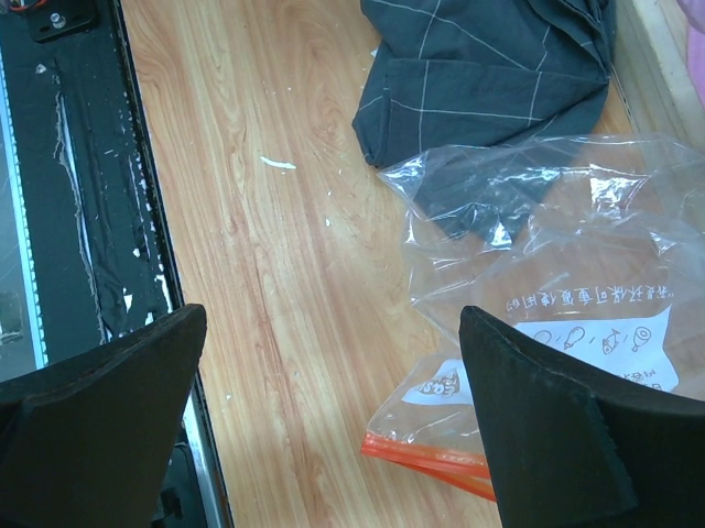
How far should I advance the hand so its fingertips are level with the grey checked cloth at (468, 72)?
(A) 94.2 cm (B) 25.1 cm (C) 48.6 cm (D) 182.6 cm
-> (B)
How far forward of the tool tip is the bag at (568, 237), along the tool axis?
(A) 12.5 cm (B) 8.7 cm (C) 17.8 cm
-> (B)
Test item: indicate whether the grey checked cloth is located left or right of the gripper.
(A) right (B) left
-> (A)
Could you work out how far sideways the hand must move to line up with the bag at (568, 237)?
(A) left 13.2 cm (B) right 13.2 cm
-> (B)
